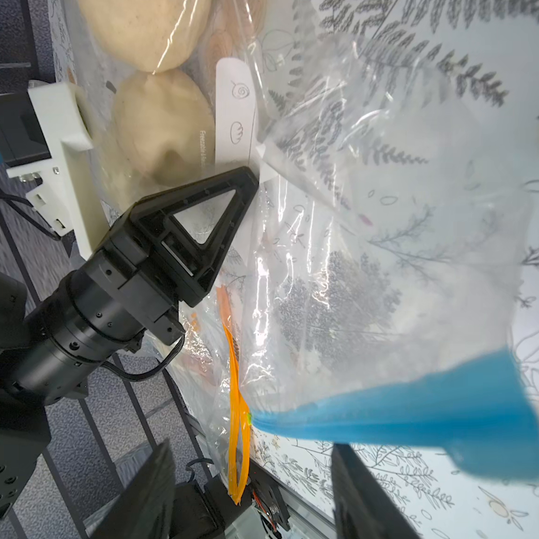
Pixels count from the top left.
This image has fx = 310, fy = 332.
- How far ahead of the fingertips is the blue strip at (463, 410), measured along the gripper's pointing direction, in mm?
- Approximately 46 mm.
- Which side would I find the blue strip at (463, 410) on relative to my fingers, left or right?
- Right, I think.
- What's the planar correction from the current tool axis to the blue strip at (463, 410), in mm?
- You'd move 101 mm right and 31 mm down.
